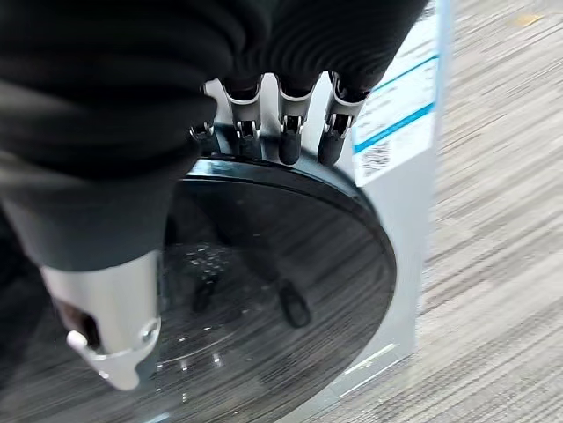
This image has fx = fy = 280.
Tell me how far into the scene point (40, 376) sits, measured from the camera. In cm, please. approx. 17.9 centimeters
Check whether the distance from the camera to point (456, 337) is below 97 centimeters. yep
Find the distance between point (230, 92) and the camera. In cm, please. approx. 12.2 centimeters
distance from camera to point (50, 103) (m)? approx. 0.042 meters
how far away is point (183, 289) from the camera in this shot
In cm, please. approx. 18.1 centimeters
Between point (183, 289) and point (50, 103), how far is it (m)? approx. 0.153 meters
